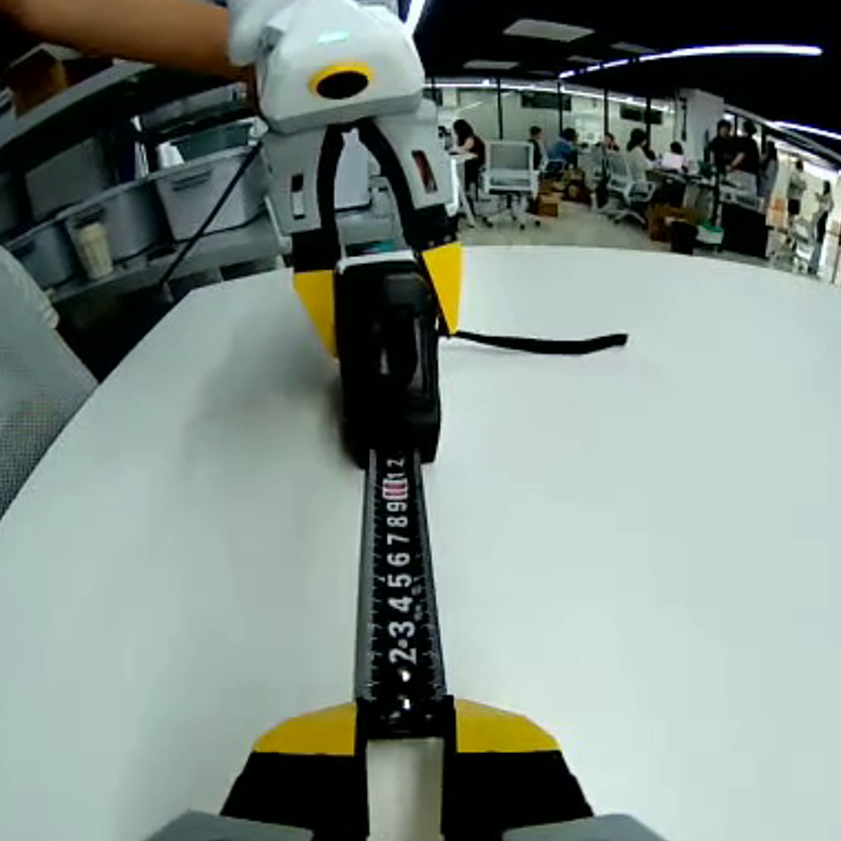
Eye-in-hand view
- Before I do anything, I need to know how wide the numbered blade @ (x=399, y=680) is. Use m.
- ~0.023 meters
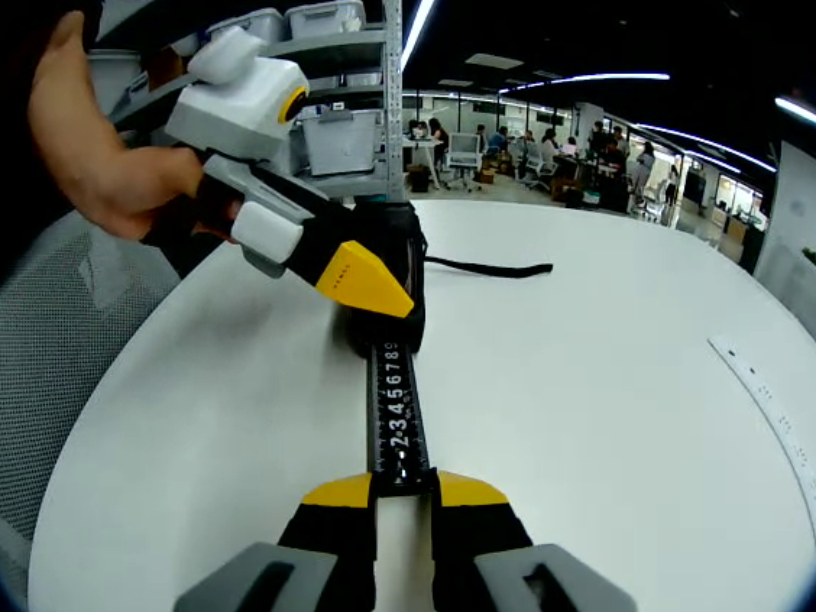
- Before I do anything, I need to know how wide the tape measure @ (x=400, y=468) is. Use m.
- ~0.024 meters
